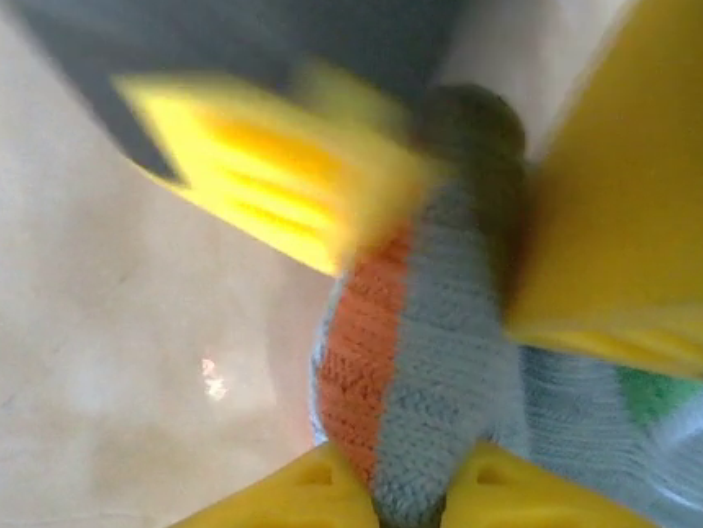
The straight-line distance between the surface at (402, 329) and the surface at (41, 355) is 0.054 m.
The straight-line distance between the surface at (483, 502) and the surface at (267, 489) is 0.025 m.
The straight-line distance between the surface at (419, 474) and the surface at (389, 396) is 0.010 m.
